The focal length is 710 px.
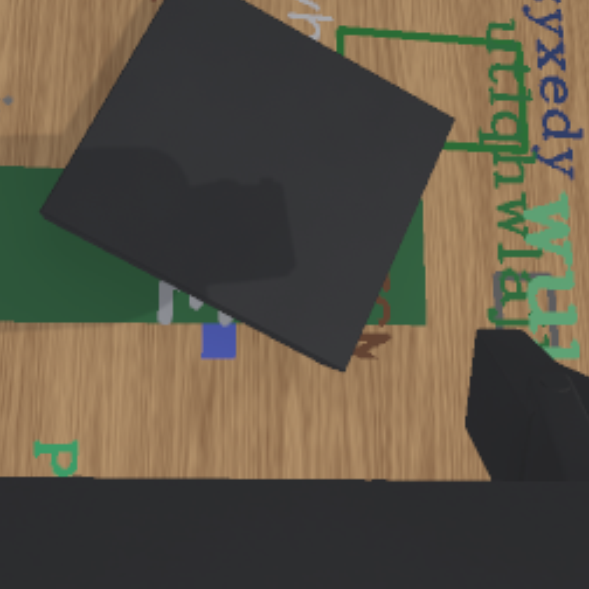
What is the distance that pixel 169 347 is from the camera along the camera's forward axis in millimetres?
261

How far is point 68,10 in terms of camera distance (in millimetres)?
249

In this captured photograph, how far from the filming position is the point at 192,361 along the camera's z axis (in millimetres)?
263

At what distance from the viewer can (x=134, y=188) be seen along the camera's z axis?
0.23 metres
